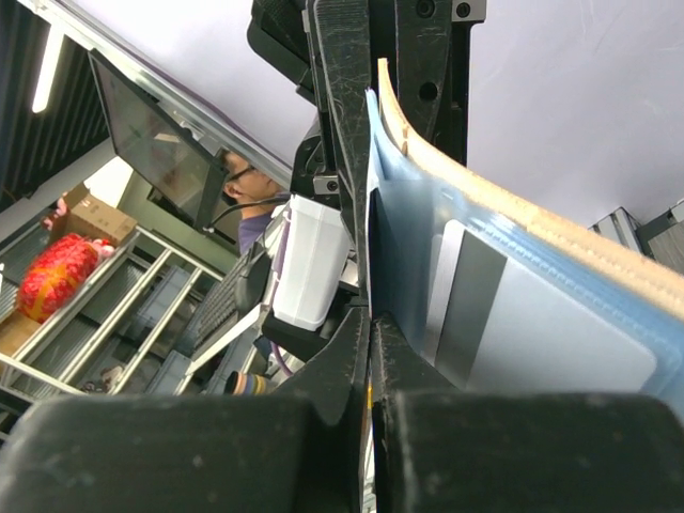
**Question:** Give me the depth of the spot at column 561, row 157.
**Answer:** around 63.4 cm

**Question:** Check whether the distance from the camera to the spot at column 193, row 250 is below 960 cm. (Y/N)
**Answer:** Y

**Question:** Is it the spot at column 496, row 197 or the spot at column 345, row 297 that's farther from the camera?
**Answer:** the spot at column 345, row 297

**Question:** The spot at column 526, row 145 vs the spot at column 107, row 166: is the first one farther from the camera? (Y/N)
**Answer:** N

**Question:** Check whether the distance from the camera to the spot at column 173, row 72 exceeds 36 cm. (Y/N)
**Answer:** Y

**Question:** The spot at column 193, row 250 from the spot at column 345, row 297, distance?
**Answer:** around 404.7 cm

